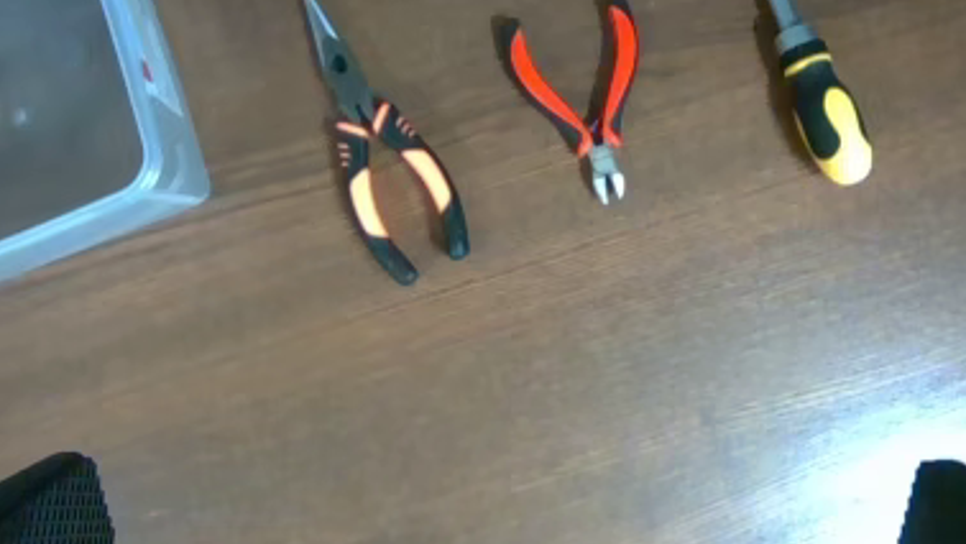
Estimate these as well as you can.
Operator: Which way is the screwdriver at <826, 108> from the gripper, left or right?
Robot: right
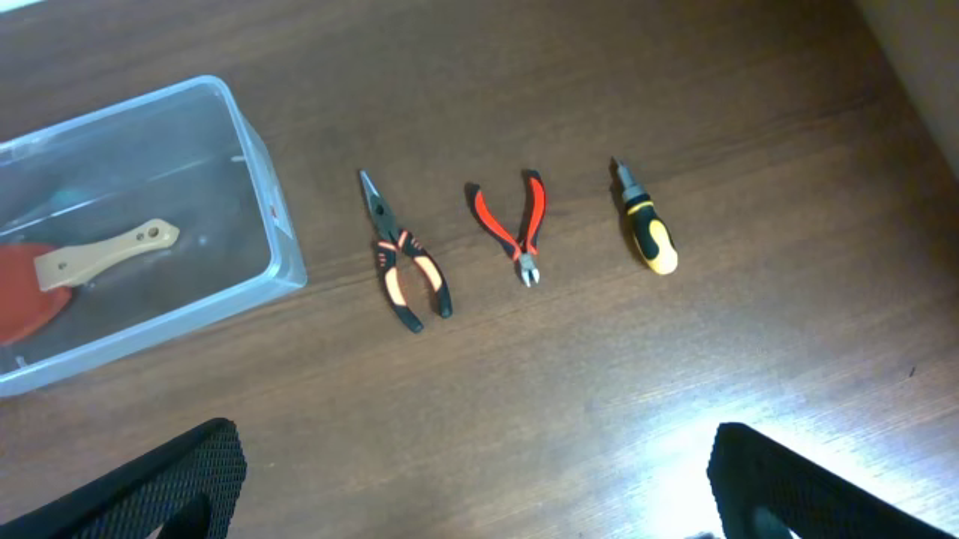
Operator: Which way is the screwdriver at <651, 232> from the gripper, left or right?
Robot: right
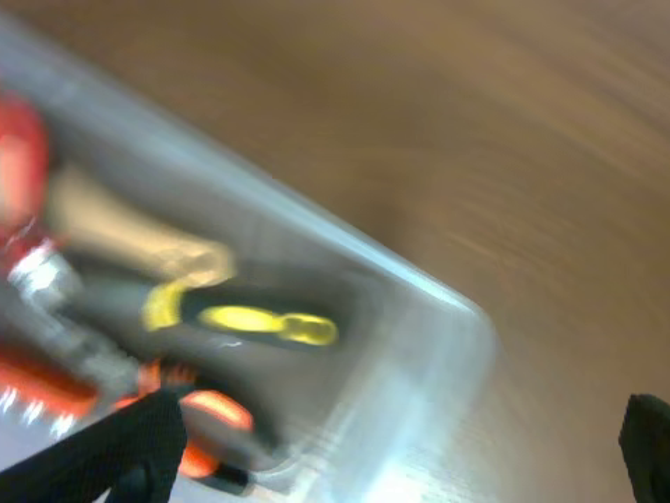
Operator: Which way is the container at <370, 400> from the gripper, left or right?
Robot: left
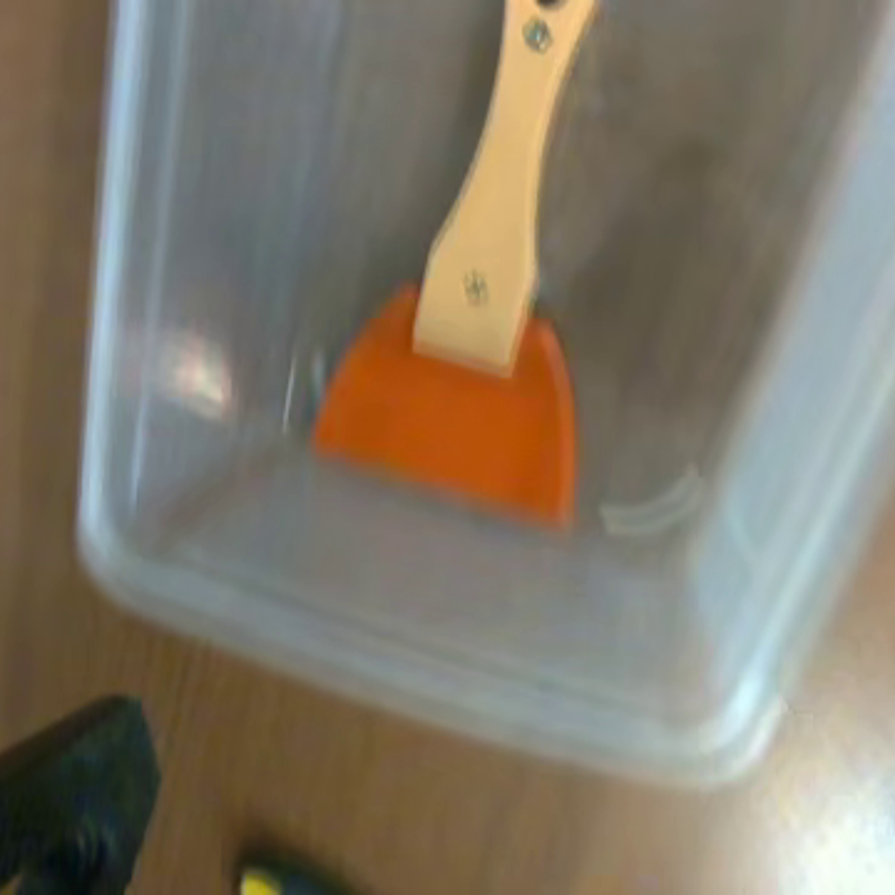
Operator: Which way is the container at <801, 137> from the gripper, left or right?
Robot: right
